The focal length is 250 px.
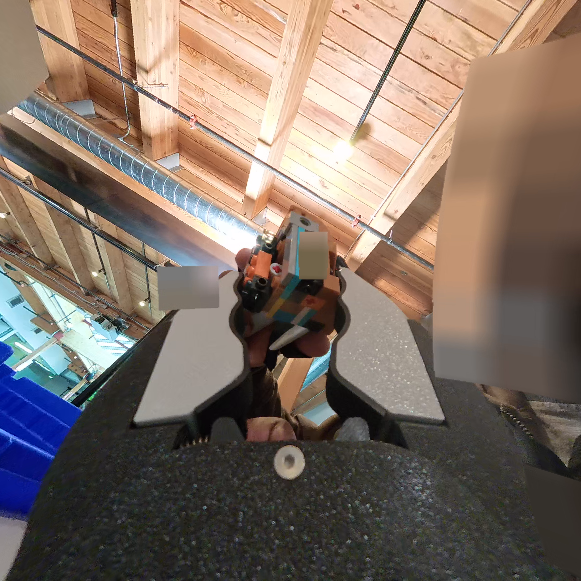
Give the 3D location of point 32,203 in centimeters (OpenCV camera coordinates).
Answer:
(-486.6, -163.4, 476.2)

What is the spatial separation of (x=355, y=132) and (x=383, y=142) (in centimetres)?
24.9

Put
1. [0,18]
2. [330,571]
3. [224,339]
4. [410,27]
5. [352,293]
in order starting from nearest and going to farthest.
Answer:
[330,571] < [224,339] < [352,293] < [0,18] < [410,27]

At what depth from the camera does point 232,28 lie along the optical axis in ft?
6.74

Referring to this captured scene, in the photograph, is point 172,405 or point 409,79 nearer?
point 172,405

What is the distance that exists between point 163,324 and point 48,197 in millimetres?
5612

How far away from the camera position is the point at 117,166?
2.40 metres

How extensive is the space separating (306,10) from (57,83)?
9.449ft

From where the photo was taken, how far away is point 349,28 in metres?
1.77

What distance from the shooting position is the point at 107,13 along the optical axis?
2.38 meters

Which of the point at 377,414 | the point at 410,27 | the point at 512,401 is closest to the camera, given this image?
the point at 377,414

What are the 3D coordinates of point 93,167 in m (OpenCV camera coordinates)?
(-2.282, -1.417, 2.925)

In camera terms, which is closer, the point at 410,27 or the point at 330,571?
the point at 330,571

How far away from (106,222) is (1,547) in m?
5.12

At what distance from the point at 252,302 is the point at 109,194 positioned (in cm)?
349.6

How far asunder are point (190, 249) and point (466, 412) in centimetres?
292.8

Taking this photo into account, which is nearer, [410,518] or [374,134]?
[410,518]

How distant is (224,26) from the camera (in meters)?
2.07

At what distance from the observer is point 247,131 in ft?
8.26

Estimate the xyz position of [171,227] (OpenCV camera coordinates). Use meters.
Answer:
(-1.323, -0.700, 2.806)

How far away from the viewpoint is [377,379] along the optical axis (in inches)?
2.77

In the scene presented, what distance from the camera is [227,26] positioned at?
2.05 m

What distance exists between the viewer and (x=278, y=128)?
81.78 inches
